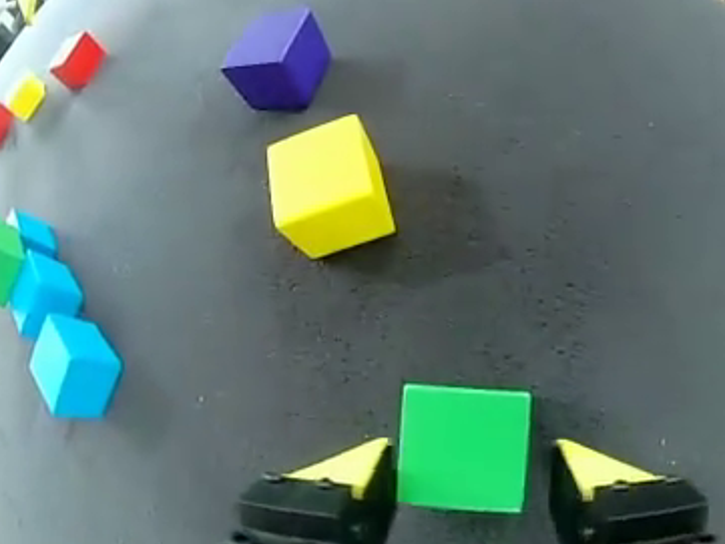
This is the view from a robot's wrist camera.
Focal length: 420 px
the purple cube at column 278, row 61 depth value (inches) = 5.6
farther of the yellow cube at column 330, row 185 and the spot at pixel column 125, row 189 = spot at pixel column 125, row 189
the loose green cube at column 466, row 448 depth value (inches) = 3.6
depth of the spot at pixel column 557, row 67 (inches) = 5.6
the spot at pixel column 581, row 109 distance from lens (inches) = 5.3
